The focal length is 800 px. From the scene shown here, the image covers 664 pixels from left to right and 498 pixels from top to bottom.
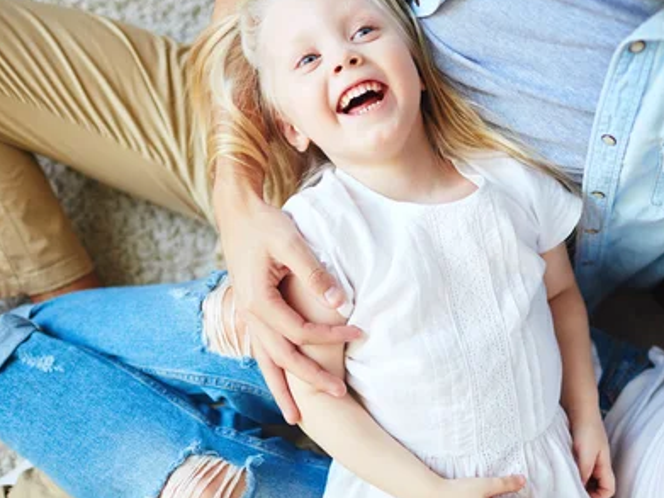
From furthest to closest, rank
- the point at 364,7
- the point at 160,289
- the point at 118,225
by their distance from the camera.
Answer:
the point at 118,225, the point at 160,289, the point at 364,7

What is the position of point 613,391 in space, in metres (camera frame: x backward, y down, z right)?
(-0.95, 0.17, 0.34)

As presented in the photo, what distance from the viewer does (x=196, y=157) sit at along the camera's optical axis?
1.09m

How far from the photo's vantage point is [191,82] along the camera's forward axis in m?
1.01

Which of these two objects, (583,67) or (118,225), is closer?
(583,67)

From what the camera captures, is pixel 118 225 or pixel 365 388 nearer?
pixel 365 388

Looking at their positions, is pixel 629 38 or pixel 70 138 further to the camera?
pixel 70 138

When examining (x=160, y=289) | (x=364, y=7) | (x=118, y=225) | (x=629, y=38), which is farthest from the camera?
(x=118, y=225)

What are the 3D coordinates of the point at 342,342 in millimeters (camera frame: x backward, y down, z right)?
(-760, 89, 10)

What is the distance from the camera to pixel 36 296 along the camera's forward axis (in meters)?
1.17

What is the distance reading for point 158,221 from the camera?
1276mm

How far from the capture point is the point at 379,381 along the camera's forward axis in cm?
77

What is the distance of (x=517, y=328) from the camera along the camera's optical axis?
30.5 inches

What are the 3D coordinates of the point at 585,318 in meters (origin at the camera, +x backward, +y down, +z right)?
(-0.89, 0.08, 0.29)

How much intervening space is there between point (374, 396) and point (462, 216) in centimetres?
20

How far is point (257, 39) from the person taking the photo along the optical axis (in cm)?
87

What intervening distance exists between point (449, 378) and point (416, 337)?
0.17 feet

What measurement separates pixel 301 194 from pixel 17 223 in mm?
503

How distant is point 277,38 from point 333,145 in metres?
0.13

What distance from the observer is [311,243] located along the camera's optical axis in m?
0.77

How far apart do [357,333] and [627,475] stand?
348mm

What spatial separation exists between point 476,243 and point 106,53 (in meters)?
0.59

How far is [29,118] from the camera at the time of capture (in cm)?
109
